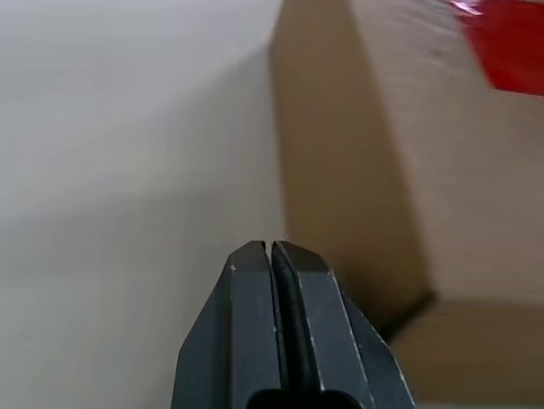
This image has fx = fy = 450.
### Under 2 inches from the camera, the point at (325, 320)?
nope

### Could you work out the distance between the point at (436, 193) and the point at (389, 183)? Report lengths in inches. Tell me briefly.
Looks like 0.3 inches.

### The point at (455, 218) — depth? Report lengths in inches. Tell me briefly.
The camera is 2.9 inches from the point at (455, 218).

### How much distance separates the camera from the point at (389, 183)? Report lengths in inches. Tell me briefly.
3.1 inches, roughly.

### What is the Euclidean distance between the point at (449, 231) and the point at (325, 320)? Report lengths in inches. Tell me briefly.
About 1.0 inches.

### Determine whether the point at (436, 193) is positioned farther from the camera than the point at (484, 61).
nope

### Compute the norm of the vector from the point at (310, 322) to the point at (484, 61). Report lengths in inches. Tell me briefly.
approx 3.1 inches

